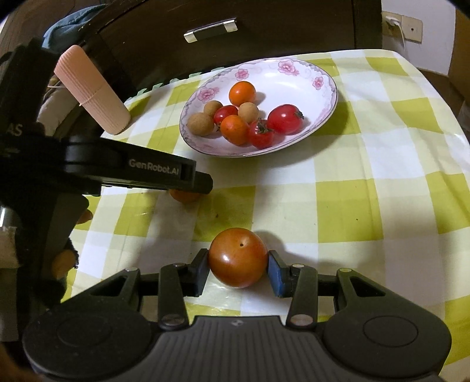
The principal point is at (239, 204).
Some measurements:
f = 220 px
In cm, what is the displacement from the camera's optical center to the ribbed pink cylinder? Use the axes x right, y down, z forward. (-24.3, -20.3, 21.5)
